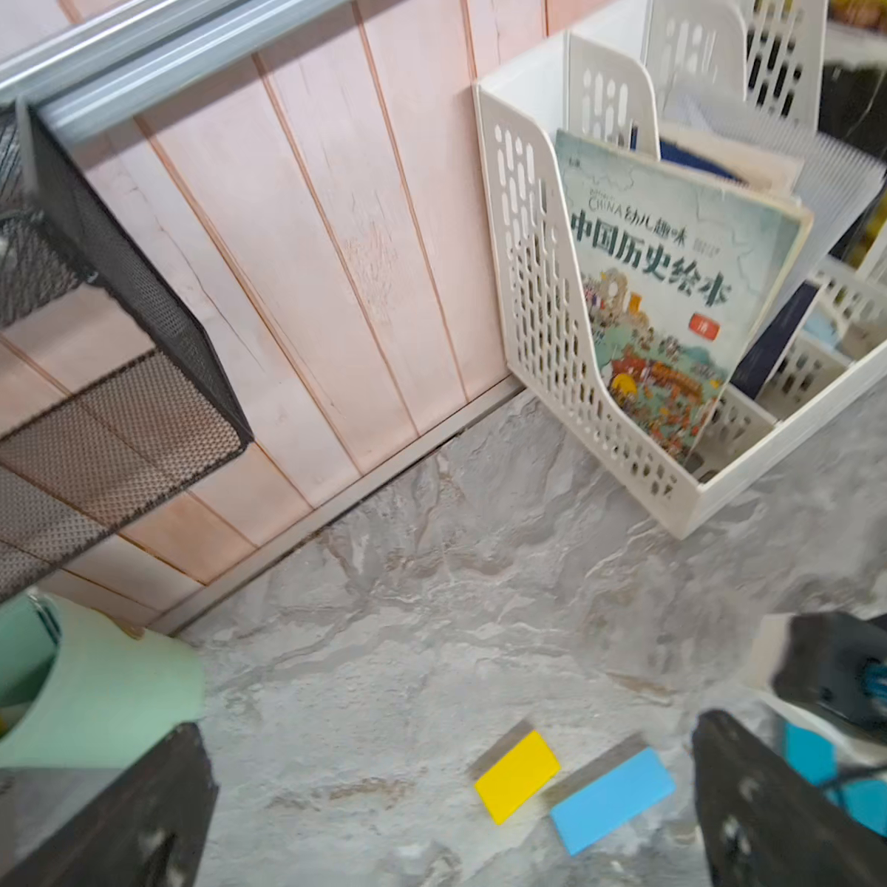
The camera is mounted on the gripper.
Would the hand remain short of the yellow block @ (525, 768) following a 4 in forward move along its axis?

Yes.

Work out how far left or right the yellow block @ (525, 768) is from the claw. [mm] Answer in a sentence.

Centering the tool tip on the yellow block @ (525, 768) calls for a sideways translation of 55 mm right.

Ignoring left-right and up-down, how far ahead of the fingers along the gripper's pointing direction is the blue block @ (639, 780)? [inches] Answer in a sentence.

The gripper's remaining advance to be level with the blue block @ (639, 780) is 6.0 in.

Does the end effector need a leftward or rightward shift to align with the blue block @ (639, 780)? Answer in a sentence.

Aligning the TCP with the blue block @ (639, 780) requires a shift to the right.

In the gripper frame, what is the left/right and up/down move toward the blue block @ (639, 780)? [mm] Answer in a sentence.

It's 132 mm right and 264 mm down in the gripper's frame.

